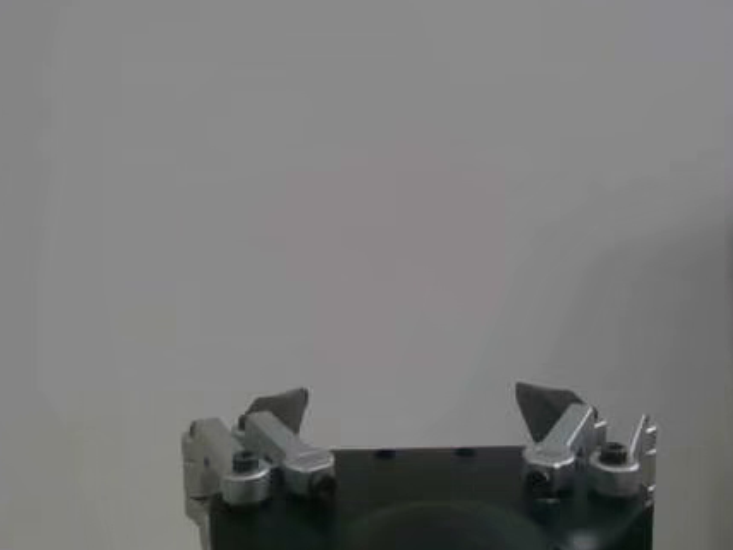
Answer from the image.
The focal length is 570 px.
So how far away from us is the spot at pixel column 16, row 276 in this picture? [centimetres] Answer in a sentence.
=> In this image, the depth of the spot at pixel column 16, row 276 is roughly 51.2 centimetres.
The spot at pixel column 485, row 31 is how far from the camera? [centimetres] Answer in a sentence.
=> Along the camera's viewing axis, the spot at pixel column 485, row 31 is 56.2 centimetres out.
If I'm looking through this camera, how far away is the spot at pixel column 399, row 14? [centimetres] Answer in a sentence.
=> Seen from the camera, the spot at pixel column 399, row 14 lies at a depth of 55.6 centimetres.
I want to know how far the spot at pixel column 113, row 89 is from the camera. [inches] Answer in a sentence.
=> The spot at pixel column 113, row 89 appears at a camera distance of 21.1 inches.
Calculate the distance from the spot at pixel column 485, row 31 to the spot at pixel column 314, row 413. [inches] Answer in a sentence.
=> The distance separating the spot at pixel column 485, row 31 and the spot at pixel column 314, row 413 is roughly 16.1 inches.
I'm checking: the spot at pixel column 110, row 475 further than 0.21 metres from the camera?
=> yes
